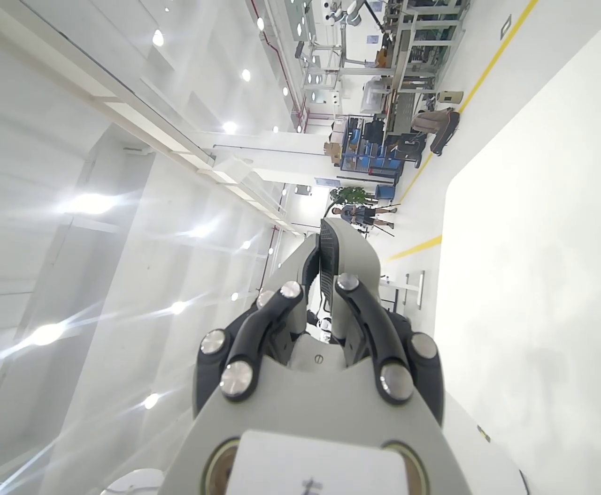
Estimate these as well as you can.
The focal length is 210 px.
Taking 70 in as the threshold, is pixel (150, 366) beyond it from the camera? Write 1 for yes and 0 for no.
1
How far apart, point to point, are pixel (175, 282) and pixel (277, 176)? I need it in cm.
336.7 cm
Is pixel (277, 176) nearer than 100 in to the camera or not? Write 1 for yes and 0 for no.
0
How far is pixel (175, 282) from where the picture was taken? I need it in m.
4.586 m
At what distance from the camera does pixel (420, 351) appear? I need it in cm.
7.7 cm
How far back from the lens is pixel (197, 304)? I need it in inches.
204.1 in
